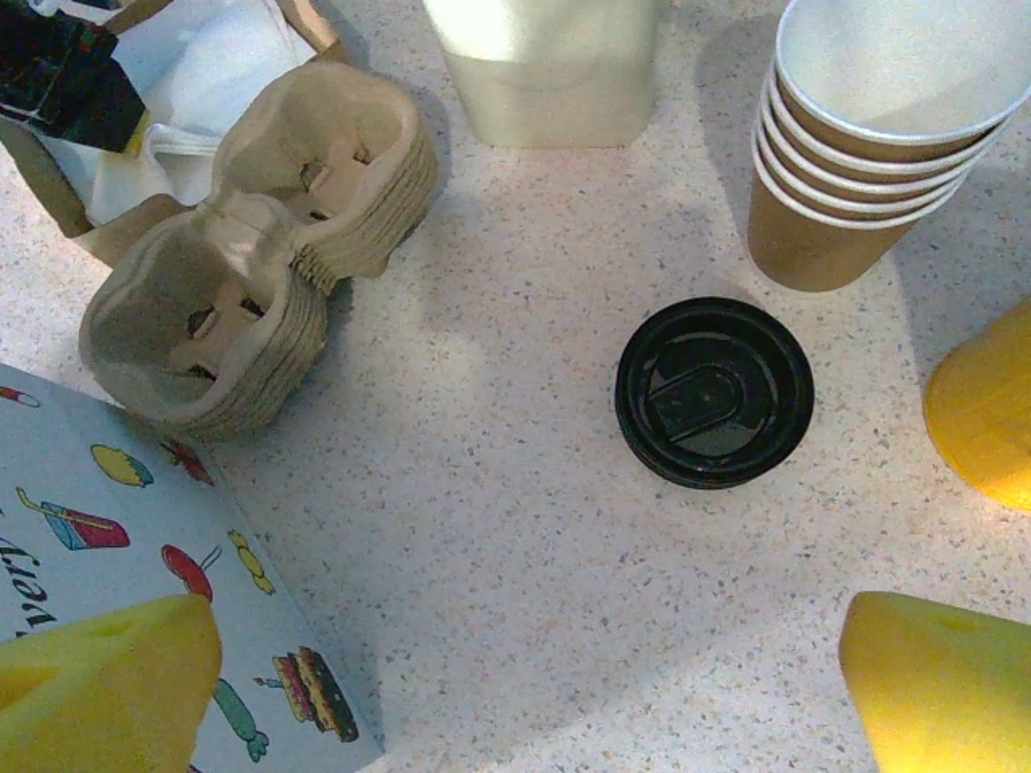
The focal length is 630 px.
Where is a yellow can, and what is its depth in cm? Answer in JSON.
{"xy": [978, 390], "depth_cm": 26.7}
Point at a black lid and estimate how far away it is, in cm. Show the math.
Position in the image: (714, 382)
Edge pixels: (616, 393), (812, 393)
Size in pixels = 812 - 616 = 196 px
Actual size ≈ 8.9 cm
Depth = focal length × actual size / size in pixels = 630 × 8.9 / 196 = 28.6 cm
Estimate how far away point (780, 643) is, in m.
0.291
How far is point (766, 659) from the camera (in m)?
0.290
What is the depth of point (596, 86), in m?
0.348
